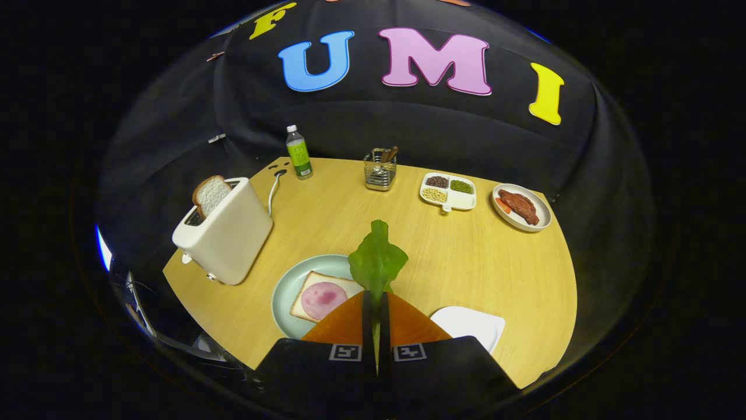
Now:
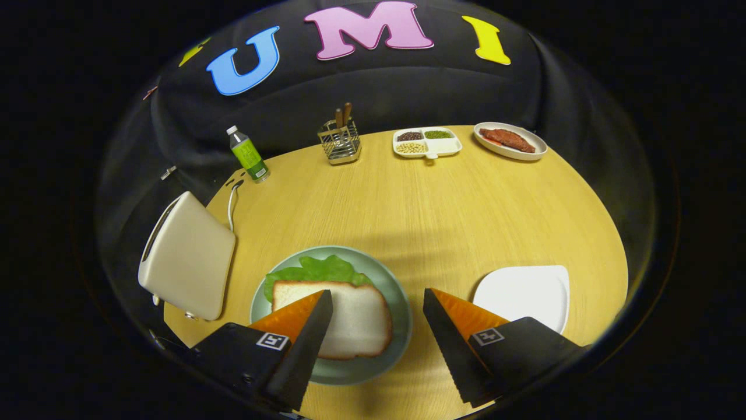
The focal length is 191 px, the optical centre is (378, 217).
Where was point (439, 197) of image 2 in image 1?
[438, 242]
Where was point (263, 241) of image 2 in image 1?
[295, 236]
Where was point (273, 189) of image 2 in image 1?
[312, 190]
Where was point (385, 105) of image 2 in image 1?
[429, 143]
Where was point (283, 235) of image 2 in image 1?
[314, 236]
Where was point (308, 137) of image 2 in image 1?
[352, 150]
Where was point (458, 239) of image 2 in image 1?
[437, 277]
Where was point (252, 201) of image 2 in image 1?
[292, 194]
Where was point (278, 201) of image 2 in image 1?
[315, 205]
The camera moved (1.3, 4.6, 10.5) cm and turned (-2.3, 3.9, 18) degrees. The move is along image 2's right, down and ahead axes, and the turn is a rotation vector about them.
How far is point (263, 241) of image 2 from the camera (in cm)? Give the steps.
Match in image 1: (295, 236)
Lens distortion: too large to triangulate
Estimated depth ≈ 31.1 cm
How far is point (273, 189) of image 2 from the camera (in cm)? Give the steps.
Match in image 1: (312, 190)
Lens distortion: too large to triangulate
Estimated depth ≈ 44.1 cm
